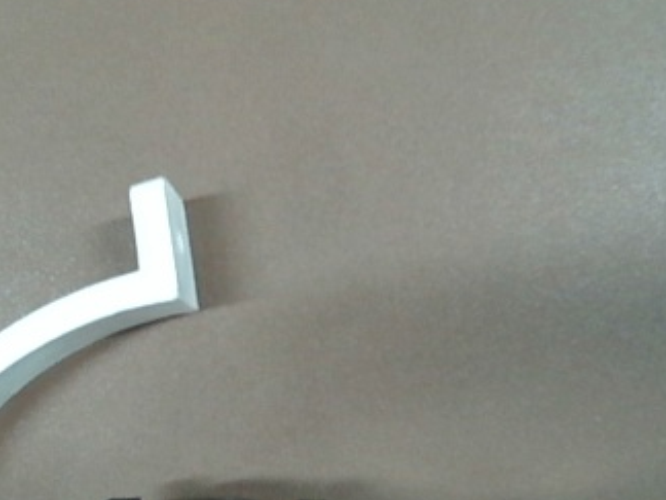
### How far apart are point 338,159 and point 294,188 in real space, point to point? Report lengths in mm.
12 mm

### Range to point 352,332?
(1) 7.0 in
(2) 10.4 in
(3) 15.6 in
(1)

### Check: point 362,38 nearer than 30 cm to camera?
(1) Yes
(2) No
(1)

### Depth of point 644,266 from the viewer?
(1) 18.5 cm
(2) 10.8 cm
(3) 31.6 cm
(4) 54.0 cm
(1)

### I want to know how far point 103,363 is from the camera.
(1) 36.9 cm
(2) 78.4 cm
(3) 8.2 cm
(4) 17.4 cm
(4)

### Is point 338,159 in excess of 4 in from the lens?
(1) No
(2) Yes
(2)

